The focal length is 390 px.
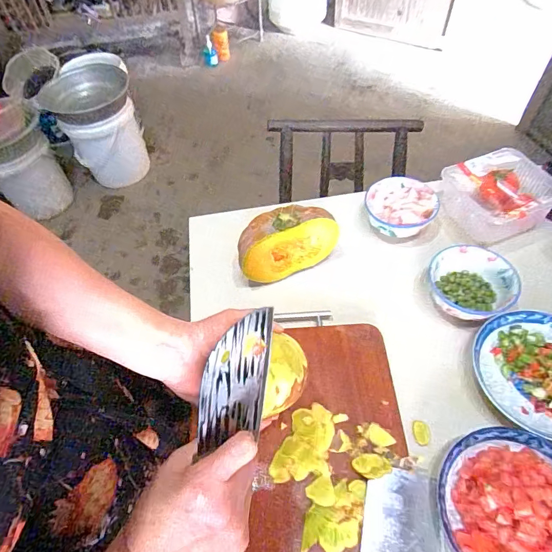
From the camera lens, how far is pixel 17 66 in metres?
1.73

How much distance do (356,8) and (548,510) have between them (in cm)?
259.7

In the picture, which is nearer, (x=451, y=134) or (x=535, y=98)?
(x=535, y=98)

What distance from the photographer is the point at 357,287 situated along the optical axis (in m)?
0.66

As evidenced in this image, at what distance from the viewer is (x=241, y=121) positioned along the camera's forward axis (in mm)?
1970

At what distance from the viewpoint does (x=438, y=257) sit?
60.7 centimetres

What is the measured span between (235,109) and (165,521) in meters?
2.07

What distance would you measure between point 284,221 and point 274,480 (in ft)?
1.15

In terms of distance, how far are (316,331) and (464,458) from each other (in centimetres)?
23.9

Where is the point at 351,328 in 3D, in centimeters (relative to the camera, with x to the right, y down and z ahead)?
(11.0, 7.6, 57.0)

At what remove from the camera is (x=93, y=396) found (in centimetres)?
37.1

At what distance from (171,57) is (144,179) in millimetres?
1096

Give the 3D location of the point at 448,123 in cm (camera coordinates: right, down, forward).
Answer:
(81.7, -72.0, 184.7)

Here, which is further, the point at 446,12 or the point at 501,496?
the point at 446,12

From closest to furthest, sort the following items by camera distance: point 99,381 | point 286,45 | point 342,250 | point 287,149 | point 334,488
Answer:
point 99,381 → point 334,488 → point 342,250 → point 287,149 → point 286,45

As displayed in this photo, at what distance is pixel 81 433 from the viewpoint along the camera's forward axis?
34.6cm

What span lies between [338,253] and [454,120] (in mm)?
1514

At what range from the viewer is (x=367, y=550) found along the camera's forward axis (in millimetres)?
411

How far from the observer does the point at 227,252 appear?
0.69 m

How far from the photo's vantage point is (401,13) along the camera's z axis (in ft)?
7.11

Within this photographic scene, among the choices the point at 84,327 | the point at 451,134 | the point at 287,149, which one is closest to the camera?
the point at 84,327

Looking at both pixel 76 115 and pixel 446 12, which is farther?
pixel 446 12

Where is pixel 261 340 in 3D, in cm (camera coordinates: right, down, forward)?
(-1.3, 5.6, 33.4)
